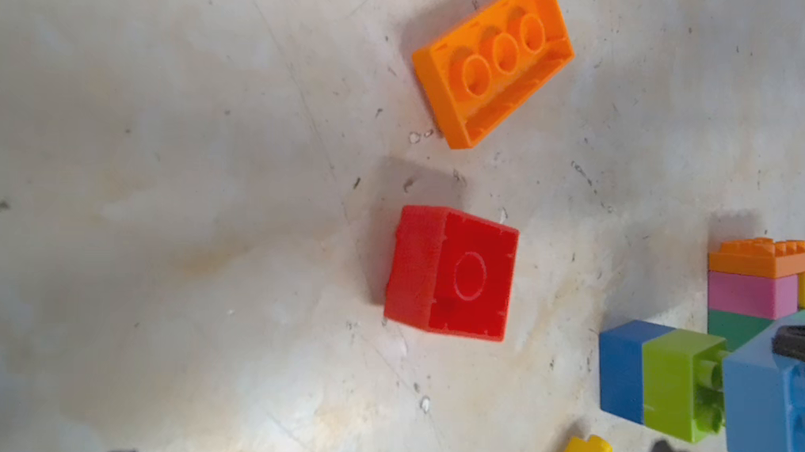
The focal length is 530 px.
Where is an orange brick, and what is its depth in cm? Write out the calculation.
Position in the image: (503, 51)
Endpoints: (471, 18), (525, 101)
Size in pixels = sqrt((525 - 471)**2 + (101 - 18)**2) = 99 px
True size ~ 3.2 cm
Depth = focal length * true size / size in pixels = 530 * 3.2 / 99 = 17.1 cm
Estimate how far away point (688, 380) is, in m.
0.20
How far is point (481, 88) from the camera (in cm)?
16.7
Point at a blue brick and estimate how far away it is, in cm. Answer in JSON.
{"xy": [788, 401], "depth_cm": 17.2}
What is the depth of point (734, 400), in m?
0.18
